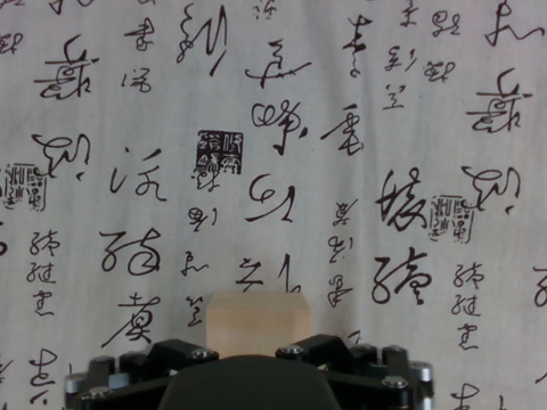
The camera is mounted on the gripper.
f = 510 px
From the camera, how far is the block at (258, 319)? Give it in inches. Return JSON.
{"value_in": 11.5}
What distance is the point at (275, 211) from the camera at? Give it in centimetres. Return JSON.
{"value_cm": 34.8}
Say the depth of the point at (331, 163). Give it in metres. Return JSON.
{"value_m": 0.348}
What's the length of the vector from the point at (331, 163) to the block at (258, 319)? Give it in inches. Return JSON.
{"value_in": 4.7}
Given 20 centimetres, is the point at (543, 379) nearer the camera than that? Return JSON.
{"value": false}
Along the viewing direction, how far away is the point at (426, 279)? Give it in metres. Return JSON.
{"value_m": 0.352}
